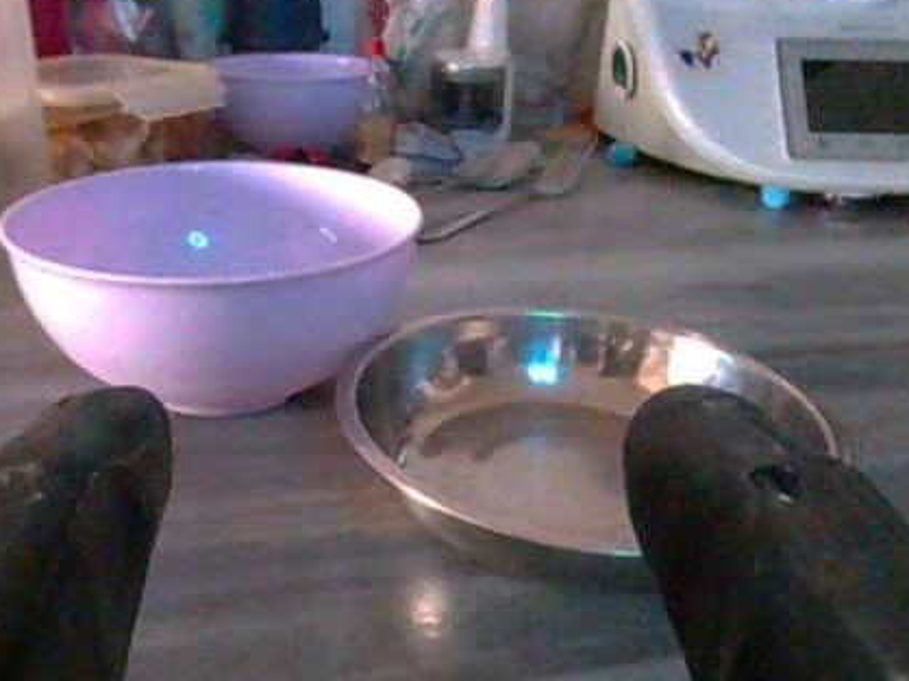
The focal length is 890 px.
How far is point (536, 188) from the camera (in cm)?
55.4
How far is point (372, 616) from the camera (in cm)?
21.2
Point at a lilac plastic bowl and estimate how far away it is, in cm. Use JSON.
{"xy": [218, 286], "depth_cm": 24.3}
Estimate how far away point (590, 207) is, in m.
0.525
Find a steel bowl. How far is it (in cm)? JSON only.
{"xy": [494, 412], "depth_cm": 28.6}
